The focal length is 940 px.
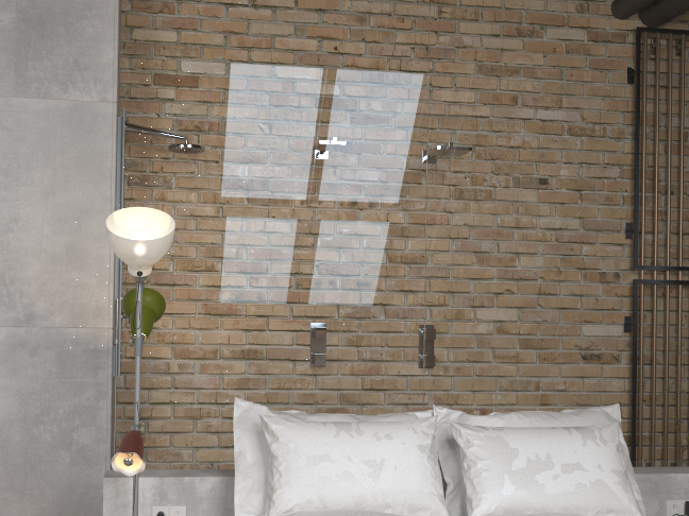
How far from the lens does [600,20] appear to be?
15.0 feet

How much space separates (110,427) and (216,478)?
53cm

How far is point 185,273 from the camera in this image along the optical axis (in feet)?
13.4

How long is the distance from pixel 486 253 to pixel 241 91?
52.2 inches

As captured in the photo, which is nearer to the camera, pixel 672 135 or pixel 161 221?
pixel 161 221

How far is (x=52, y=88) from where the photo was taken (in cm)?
463

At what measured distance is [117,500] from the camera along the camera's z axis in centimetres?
375

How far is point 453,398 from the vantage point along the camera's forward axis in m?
4.30

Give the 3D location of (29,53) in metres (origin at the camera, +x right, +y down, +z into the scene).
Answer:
(-1.55, -1.01, 4.62)

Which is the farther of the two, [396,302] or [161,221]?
[396,302]

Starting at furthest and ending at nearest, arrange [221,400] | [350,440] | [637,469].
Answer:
[637,469]
[221,400]
[350,440]

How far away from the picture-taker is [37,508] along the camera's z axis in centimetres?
447

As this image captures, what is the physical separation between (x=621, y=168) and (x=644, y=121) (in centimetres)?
25

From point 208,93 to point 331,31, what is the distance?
2.05ft

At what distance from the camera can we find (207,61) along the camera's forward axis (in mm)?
4166

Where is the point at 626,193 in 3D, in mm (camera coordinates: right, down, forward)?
(1320, -298, 4545)

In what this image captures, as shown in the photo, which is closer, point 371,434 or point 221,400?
point 371,434

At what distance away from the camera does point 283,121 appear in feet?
13.8

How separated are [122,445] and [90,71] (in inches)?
81.5

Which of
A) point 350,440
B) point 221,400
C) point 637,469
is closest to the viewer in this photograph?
point 350,440

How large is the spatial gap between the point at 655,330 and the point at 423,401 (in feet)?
3.85

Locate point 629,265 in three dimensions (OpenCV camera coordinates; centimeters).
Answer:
(133, 4, 452)

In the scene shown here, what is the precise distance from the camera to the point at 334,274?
4222mm
